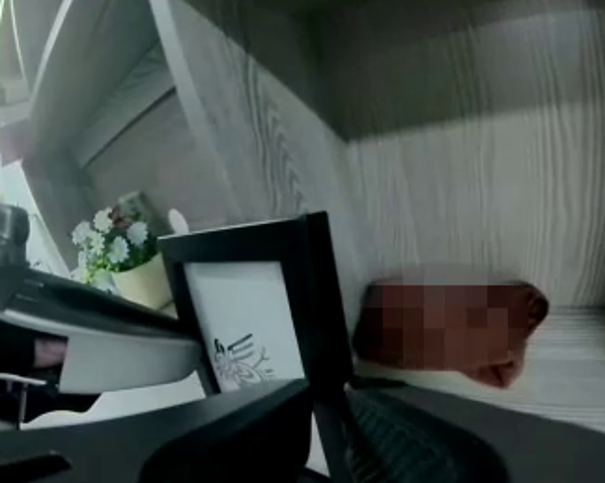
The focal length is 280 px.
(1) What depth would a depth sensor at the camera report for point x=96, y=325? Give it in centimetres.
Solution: 10.6 cm.
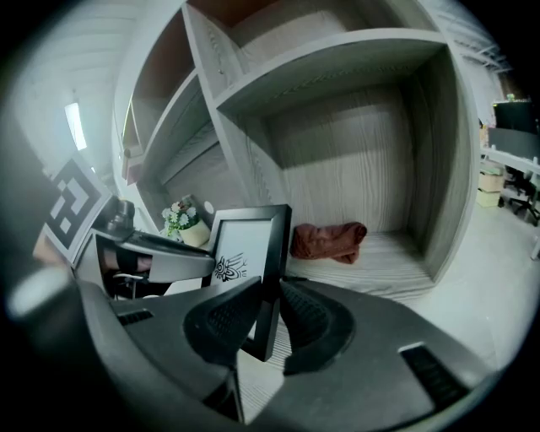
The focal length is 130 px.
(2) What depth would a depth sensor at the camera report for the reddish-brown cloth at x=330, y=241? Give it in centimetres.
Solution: 21.6 cm.
